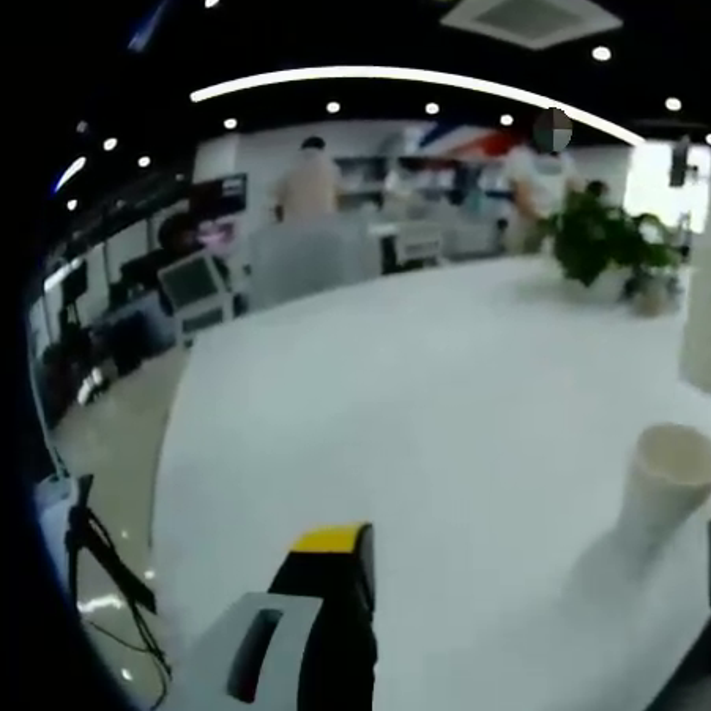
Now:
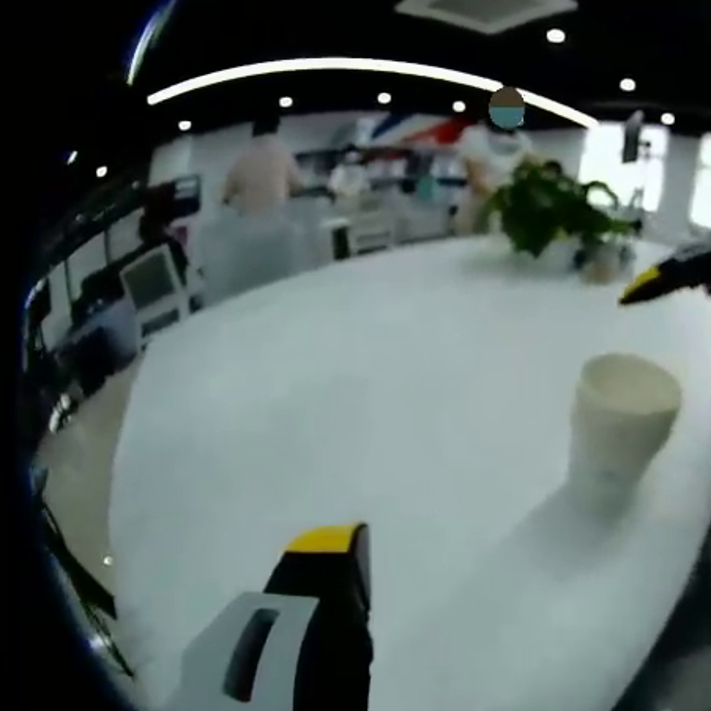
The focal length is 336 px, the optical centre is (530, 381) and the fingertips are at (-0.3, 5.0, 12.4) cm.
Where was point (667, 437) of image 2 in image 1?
[709, 499]
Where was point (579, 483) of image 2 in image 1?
[628, 533]
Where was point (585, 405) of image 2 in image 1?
[641, 472]
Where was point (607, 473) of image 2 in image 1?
[654, 526]
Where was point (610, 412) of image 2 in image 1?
[665, 480]
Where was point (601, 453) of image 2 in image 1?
[652, 511]
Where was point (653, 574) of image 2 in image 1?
[682, 612]
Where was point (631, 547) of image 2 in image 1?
[666, 589]
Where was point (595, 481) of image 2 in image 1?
[643, 533]
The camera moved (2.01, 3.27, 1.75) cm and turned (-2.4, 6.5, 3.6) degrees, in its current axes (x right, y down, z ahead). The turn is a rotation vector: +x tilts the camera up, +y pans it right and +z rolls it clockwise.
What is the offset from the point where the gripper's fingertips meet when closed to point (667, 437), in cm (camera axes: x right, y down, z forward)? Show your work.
Match in image 1: (709, 499)
Lens distortion: too large to triangulate
Estimated depth ~ 20.7 cm
Right of the camera ~ 9.0 cm
Down from the camera ~ 3.7 cm
Offset = (right, down, depth) - fingertips = (9.0, 3.7, 20.7) - (-0.3, 5.0, 12.4) = (9.3, -1.3, 8.3) cm
Would closing now pinch that exact spot? no
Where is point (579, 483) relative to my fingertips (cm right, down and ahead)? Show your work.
Match in image 1: (628, 533)
Lens distortion: too large to triangulate
Estimated depth ~ 25.1 cm
Right of the camera ~ 3.8 cm
Down from the camera ~ 7.9 cm
Offset = (right, down, depth) - fingertips = (3.8, 7.9, 25.1) - (-0.3, 5.0, 12.4) = (4.1, 2.9, 12.7) cm
Would closing now pinch that exact spot? no
